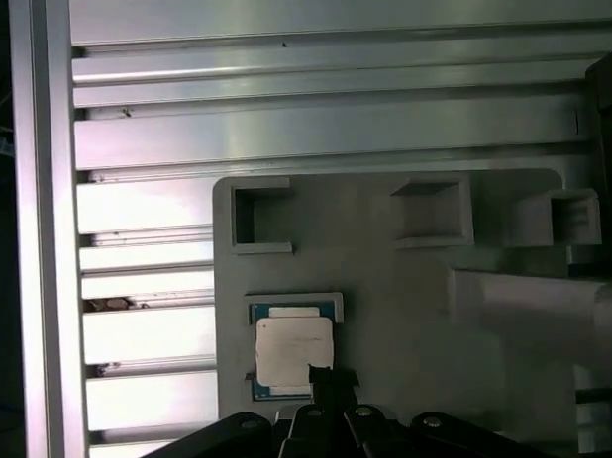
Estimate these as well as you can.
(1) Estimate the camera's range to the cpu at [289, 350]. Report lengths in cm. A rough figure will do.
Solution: 22 cm.
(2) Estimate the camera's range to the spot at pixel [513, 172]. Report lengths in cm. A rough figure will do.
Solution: 24 cm.
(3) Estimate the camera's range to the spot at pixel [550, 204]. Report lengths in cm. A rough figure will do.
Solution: 20 cm.
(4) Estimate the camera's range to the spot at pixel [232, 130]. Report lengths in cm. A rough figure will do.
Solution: 25 cm.
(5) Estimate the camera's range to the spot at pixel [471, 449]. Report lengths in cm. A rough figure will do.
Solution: 10 cm.
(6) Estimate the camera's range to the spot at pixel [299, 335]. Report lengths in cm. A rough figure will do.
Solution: 22 cm.
